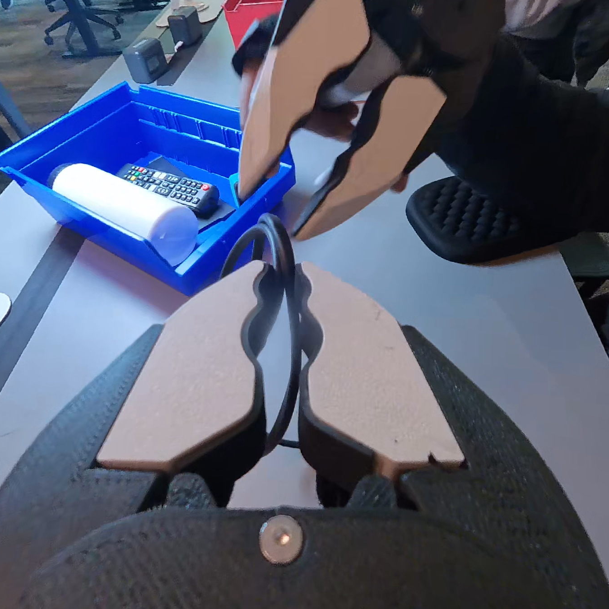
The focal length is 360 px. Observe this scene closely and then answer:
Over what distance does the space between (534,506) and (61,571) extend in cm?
6.9

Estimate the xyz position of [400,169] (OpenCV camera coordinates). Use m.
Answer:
(0.042, -0.062, 0.163)

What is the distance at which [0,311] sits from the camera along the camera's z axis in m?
0.399

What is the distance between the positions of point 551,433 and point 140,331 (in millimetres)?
380

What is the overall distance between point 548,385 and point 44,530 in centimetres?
36.2

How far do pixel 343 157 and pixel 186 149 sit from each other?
441 millimetres

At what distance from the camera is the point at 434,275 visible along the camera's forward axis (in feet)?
1.288

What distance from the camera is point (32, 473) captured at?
0.060 m

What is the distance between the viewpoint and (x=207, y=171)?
52.4 centimetres

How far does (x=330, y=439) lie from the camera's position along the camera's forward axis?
0.070 m

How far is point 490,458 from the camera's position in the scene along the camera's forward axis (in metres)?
0.068

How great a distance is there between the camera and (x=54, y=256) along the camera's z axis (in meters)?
0.449

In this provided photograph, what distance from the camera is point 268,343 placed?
0.359m

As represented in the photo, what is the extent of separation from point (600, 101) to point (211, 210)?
41.0 centimetres

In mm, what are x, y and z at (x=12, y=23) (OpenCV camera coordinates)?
(-2927, -2827, 3344)

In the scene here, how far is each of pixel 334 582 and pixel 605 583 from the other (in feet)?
0.124

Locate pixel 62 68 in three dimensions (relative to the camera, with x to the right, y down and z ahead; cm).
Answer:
(-186.0, -182.2, 260.7)

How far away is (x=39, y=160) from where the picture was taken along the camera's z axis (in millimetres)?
440
